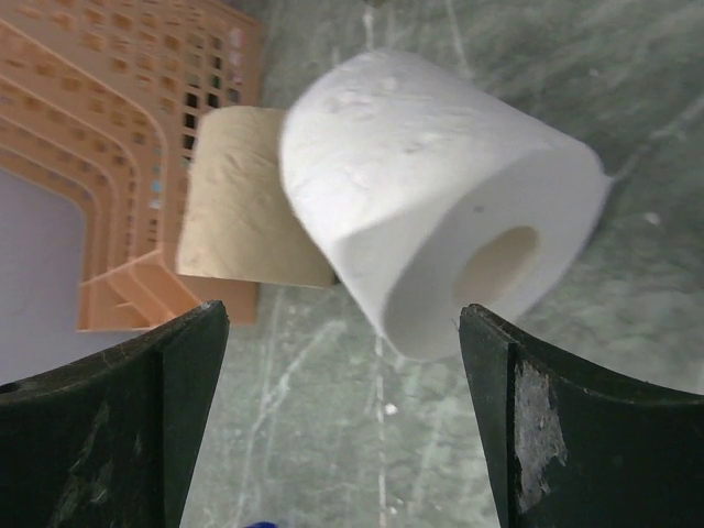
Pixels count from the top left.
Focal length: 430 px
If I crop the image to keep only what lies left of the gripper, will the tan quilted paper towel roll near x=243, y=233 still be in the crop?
yes
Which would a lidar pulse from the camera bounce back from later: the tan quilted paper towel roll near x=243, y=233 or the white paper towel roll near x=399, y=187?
the tan quilted paper towel roll
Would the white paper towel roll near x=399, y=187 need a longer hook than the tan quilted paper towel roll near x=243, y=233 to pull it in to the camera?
no
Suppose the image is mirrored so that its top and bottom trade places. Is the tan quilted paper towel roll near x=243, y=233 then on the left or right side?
left
